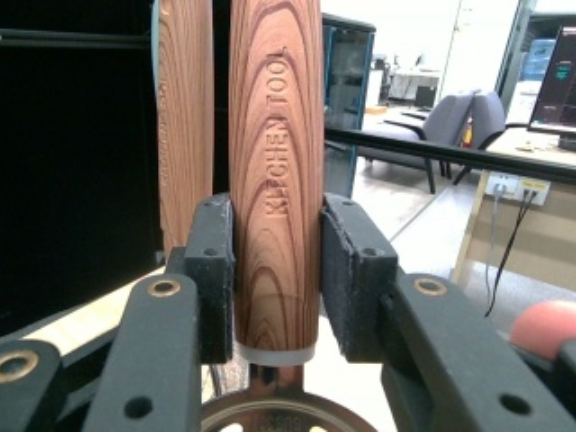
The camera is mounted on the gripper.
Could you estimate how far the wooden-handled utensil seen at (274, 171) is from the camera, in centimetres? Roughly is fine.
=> 9 centimetres
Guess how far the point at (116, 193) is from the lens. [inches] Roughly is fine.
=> 49 inches
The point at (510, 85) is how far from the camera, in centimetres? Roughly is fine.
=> 380 centimetres
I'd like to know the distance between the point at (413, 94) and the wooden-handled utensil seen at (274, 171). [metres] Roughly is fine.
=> 4.66 metres
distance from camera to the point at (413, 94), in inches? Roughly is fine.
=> 172 inches
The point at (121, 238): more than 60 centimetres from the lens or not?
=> yes
